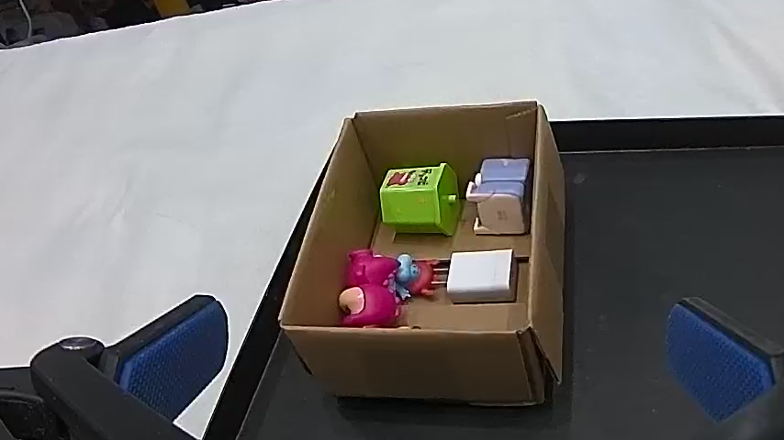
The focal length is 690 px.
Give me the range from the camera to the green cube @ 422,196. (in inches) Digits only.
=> 19.9
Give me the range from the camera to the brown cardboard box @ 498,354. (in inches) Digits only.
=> 14.3
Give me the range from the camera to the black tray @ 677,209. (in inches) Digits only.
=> 20.0
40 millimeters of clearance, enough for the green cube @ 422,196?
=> no
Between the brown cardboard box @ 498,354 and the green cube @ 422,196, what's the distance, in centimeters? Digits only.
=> 16.7
